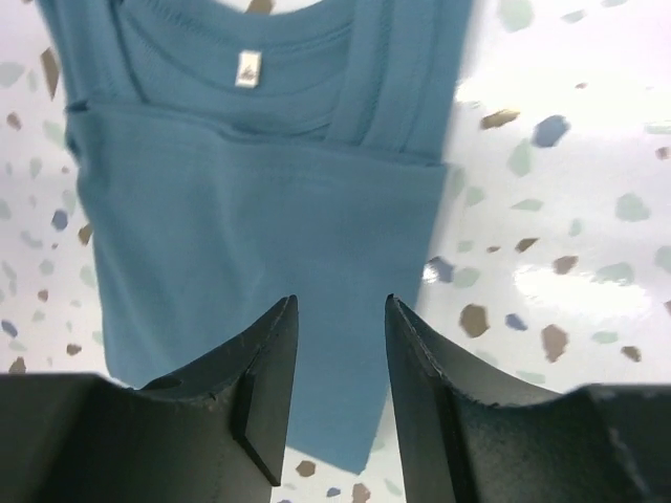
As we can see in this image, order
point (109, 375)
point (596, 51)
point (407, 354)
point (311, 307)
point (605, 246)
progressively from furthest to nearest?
1. point (109, 375)
2. point (311, 307)
3. point (605, 246)
4. point (596, 51)
5. point (407, 354)

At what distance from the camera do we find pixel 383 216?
0.689 feet

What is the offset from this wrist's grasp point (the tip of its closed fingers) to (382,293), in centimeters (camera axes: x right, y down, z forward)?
(2.2, 0.1, 7.1)

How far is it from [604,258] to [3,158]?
35.9cm

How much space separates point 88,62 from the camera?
226 millimetres

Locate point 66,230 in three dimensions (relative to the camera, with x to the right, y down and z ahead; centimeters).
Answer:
(-18.4, -1.9, 27.0)

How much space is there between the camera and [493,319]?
0.702ft

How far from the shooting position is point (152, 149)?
224 mm

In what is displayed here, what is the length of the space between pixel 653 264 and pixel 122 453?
221 mm

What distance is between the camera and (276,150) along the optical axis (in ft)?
0.69

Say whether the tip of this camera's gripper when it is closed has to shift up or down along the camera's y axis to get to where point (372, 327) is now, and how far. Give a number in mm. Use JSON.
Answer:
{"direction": "down", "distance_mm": 20}

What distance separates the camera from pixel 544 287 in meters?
0.20

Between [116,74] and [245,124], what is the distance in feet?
0.25

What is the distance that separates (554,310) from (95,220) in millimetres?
264

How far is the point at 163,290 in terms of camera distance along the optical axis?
0.26 meters

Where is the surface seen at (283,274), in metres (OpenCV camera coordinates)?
(-0.033, 0.009, 0.227)

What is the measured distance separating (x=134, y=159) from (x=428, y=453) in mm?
223

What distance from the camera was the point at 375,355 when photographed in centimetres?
22.9

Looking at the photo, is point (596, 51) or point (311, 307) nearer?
point (596, 51)

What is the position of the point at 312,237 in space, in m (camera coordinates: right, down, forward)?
(-0.017, -0.011, 0.222)

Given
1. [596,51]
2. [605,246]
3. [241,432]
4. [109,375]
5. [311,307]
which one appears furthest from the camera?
[109,375]

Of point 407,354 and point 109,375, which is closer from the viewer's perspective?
point 407,354

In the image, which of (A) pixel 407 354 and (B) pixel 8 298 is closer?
(A) pixel 407 354

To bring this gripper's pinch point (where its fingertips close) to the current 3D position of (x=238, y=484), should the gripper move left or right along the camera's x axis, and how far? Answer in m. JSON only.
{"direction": "left", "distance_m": 0.017}

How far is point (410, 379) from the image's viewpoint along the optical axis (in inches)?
3.75

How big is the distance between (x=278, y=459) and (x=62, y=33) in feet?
0.84

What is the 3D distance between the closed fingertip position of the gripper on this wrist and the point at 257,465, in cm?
7.3
